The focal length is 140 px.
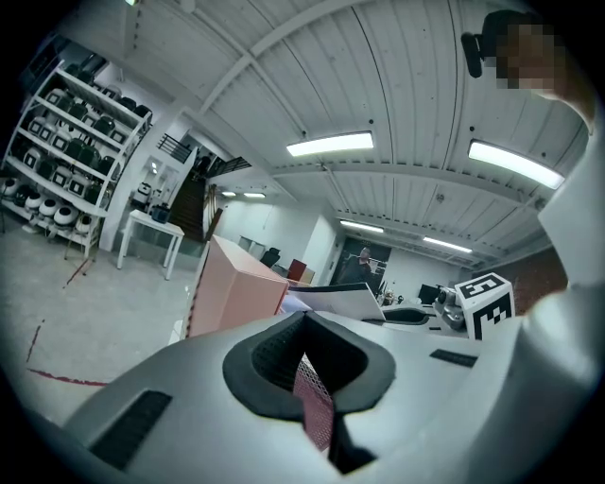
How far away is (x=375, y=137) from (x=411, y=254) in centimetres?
401.1

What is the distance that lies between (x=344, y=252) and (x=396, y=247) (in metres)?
1.743

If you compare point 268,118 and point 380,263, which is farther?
point 380,263

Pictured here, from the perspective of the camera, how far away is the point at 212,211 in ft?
14.730

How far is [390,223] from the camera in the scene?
11.150ft

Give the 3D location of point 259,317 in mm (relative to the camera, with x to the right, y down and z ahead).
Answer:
(-46, 79, 135)

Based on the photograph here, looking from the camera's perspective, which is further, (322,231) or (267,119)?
(322,231)

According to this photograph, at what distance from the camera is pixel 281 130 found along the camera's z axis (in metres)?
2.017

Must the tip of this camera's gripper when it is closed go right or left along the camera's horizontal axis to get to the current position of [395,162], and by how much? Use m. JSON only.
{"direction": "right", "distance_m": 1.348}

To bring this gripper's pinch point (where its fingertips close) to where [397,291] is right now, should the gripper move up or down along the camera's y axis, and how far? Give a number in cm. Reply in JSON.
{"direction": "down", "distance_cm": 154.2}

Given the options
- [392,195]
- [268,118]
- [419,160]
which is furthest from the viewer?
[392,195]

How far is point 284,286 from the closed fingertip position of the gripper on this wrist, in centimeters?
4.7

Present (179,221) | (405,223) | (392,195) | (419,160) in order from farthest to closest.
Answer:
(179,221), (405,223), (392,195), (419,160)

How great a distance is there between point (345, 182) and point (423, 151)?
1.622 m

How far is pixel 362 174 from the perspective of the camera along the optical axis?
2.100 m

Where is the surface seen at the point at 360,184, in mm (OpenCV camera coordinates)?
(1154, -1146, 2667)

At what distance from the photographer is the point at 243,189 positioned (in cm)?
488.8

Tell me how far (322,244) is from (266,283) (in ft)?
13.504

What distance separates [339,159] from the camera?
2222 millimetres

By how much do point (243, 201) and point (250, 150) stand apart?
9.927 ft

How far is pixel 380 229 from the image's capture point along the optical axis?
3.276m

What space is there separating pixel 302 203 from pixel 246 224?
225.3 centimetres

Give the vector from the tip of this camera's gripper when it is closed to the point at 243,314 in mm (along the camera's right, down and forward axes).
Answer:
(-66, 18, 14)

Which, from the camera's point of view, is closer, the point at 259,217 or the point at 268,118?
the point at 268,118

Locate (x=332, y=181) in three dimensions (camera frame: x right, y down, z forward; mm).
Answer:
(626, -1297, 2951)

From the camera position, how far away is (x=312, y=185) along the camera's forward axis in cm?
345.4

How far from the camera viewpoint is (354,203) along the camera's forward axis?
3502 mm
